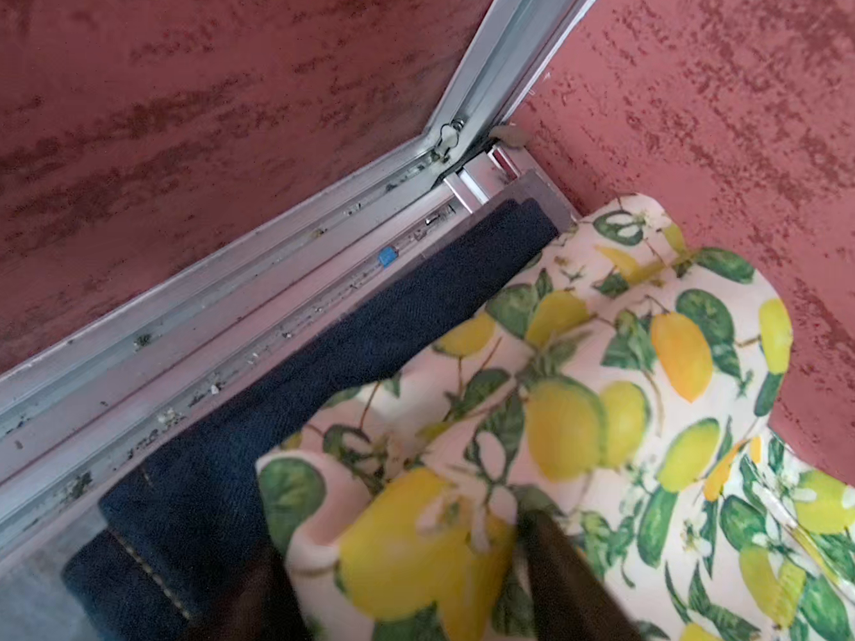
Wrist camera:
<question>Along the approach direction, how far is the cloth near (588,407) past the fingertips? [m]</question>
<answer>0.020 meters</answer>
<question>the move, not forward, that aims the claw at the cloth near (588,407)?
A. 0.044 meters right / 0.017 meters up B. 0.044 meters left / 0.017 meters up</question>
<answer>A. 0.044 meters right / 0.017 meters up</answer>
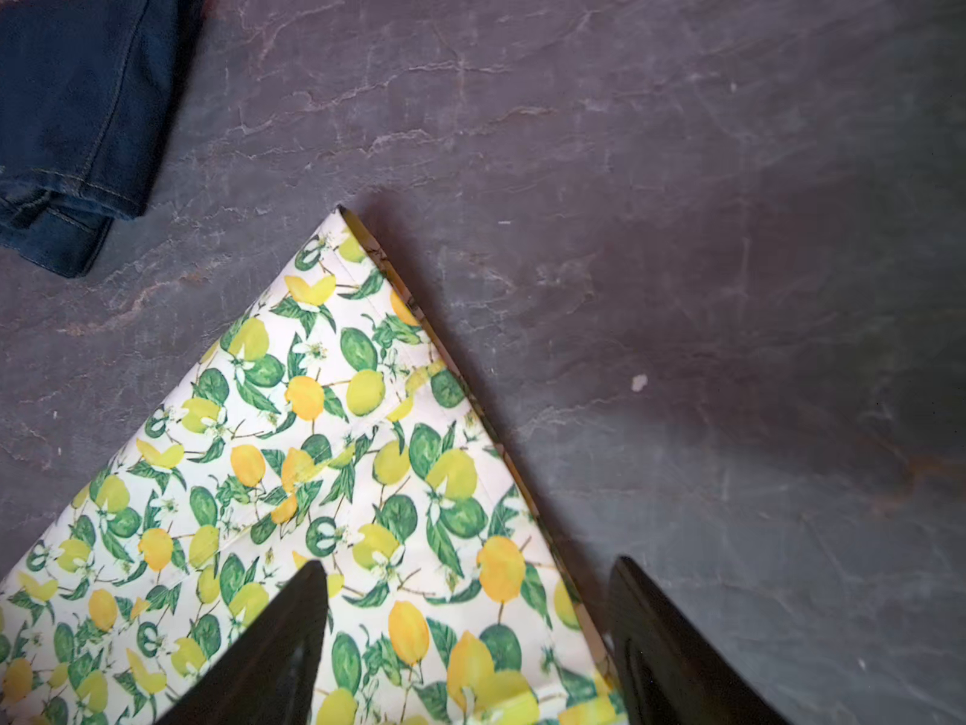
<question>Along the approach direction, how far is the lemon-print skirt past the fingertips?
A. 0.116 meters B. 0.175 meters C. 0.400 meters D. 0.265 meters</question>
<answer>A. 0.116 meters</answer>
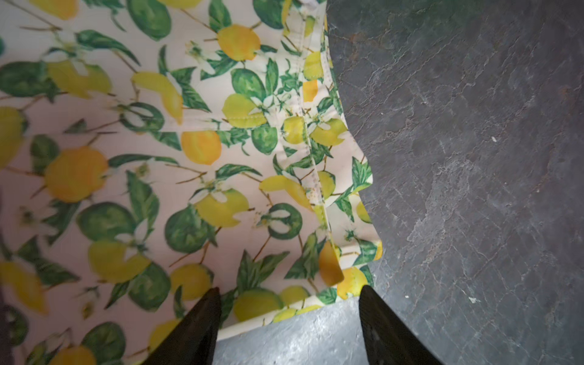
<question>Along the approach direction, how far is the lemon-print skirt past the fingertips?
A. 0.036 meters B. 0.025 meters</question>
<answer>A. 0.036 meters</answer>
